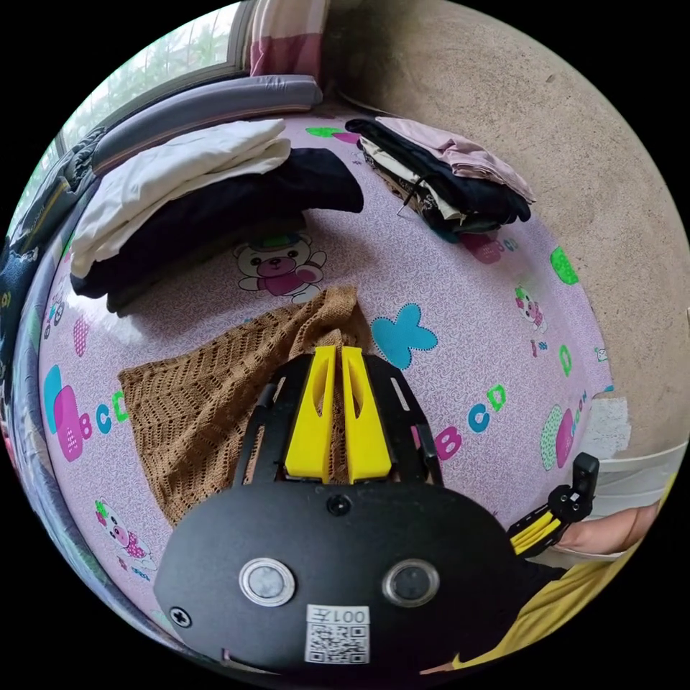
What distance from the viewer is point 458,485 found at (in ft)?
0.766

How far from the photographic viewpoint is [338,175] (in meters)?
0.212

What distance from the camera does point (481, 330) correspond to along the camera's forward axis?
318 millimetres

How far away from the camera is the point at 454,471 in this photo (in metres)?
0.238

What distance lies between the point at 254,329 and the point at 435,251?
0.353 meters

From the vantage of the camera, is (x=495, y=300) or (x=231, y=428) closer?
(x=231, y=428)

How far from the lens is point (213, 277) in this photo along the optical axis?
0.245 metres

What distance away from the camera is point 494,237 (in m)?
0.436

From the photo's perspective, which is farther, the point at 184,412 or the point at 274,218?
the point at 274,218

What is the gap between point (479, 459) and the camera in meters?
0.251

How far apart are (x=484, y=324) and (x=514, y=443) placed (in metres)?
0.233

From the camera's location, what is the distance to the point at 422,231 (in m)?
0.361

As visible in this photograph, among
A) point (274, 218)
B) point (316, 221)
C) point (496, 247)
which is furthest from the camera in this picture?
point (496, 247)

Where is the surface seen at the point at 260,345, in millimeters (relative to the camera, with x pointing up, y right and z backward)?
(6, -99, -217)

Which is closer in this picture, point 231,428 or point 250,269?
point 231,428

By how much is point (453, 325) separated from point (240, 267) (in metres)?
0.345

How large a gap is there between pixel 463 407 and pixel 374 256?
0.918ft

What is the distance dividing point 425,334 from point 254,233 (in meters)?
0.295

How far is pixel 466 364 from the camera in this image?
0.291 metres

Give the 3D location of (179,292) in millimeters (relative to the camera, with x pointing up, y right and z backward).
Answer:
(86, -247, -228)

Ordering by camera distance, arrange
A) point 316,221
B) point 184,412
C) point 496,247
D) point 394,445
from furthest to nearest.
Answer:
point 496,247 → point 316,221 → point 184,412 → point 394,445

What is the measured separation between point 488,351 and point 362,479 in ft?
1.160

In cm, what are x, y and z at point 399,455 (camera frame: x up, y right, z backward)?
(-3.8, 1.9, -6.7)
